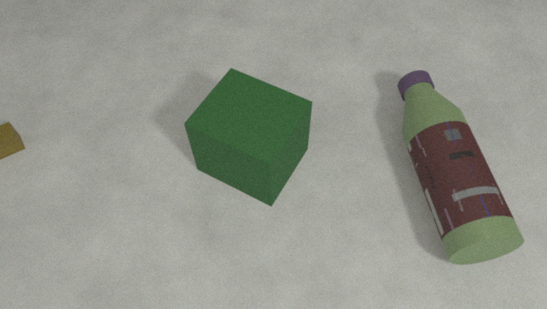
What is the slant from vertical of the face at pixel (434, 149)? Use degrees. 50
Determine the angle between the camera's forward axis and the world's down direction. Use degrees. 33
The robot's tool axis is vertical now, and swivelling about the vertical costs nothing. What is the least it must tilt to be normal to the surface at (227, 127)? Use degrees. 0
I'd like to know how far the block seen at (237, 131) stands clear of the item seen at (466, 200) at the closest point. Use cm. 8
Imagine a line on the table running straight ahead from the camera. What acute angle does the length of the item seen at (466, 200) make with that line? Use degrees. 7
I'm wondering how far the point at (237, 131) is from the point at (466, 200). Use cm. 17
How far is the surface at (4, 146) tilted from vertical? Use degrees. 0
